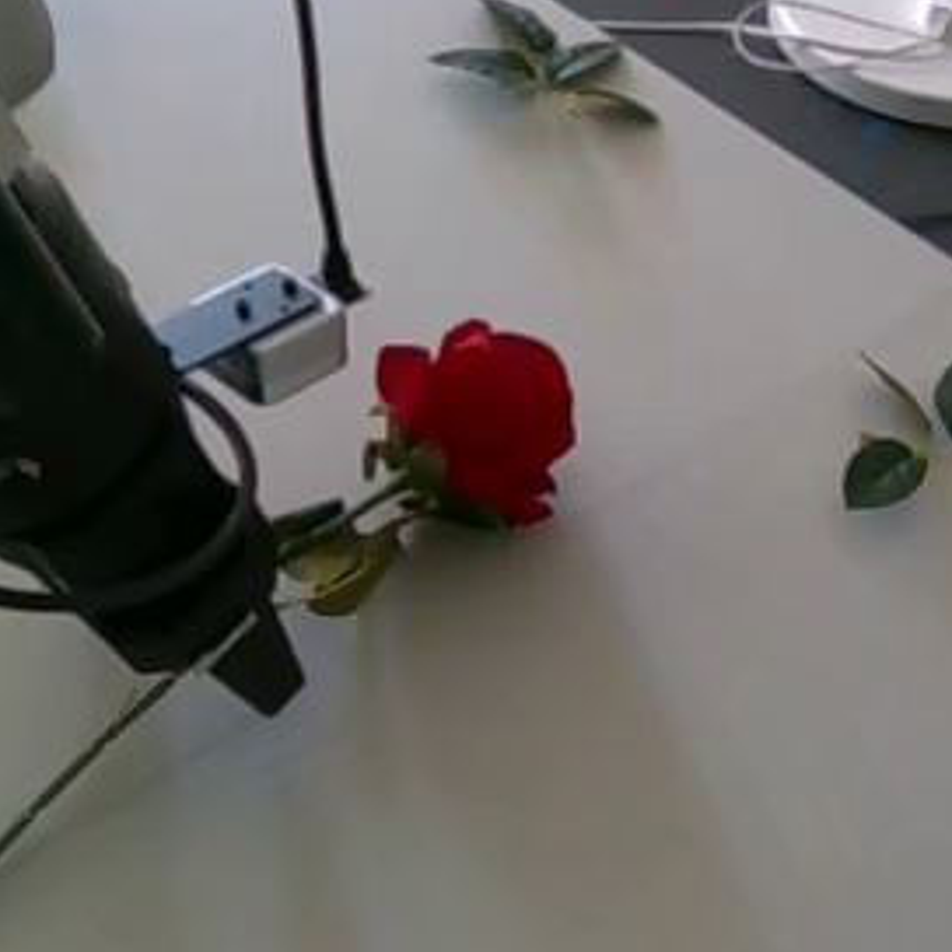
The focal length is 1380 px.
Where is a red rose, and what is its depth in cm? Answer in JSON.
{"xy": [498, 425], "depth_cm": 50.4}
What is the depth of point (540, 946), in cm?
44.1
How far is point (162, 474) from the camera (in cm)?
39.4
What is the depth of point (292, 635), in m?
0.523
